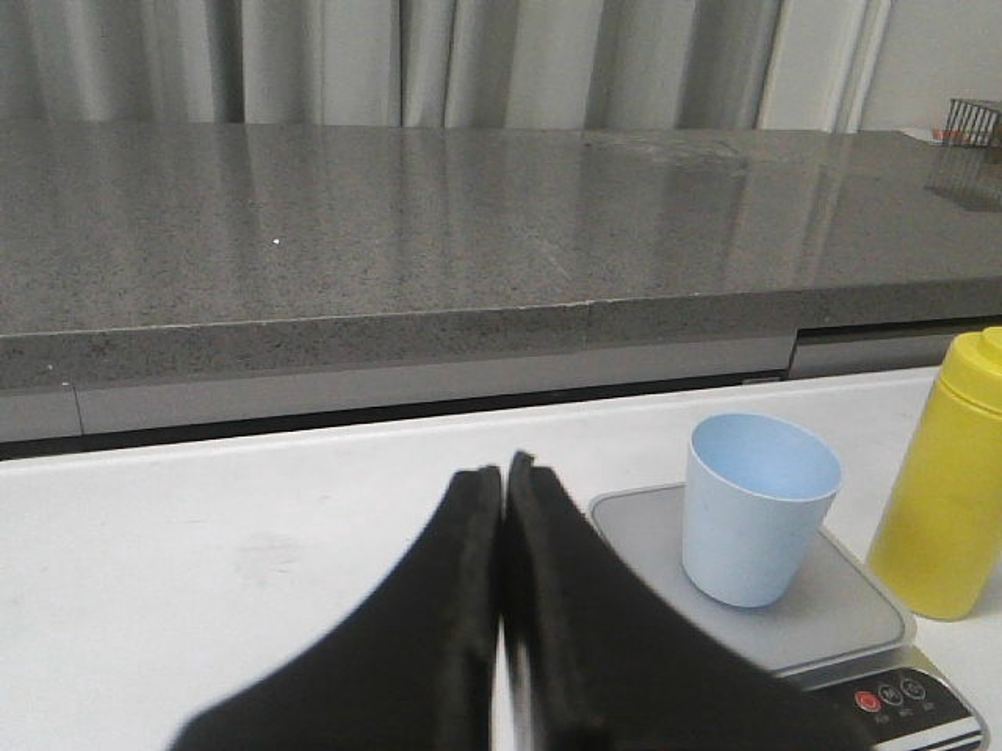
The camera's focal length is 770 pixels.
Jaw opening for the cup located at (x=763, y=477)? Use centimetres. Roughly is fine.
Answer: 6 centimetres
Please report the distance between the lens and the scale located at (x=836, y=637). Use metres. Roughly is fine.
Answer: 0.39 metres
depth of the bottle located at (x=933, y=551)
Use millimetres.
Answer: 452 millimetres
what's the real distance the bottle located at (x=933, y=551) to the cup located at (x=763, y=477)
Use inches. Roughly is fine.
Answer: 5 inches
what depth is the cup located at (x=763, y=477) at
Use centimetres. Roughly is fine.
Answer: 41 centimetres
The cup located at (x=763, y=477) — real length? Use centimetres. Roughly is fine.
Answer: 10 centimetres
